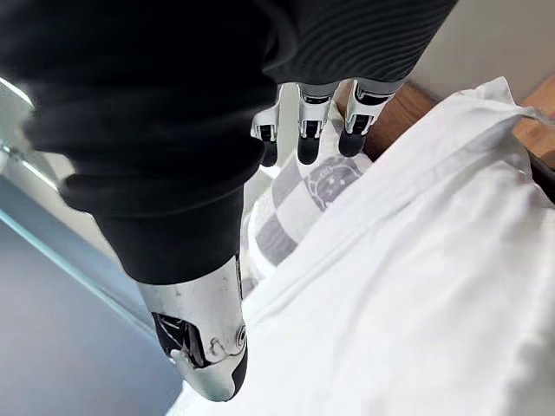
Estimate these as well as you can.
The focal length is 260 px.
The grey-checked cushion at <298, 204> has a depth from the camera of 30 in.
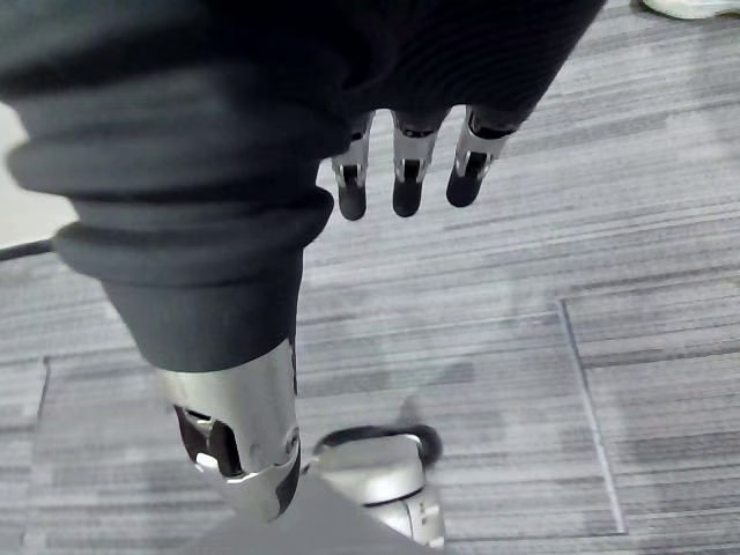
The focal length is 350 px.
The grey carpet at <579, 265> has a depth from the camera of 21 in.
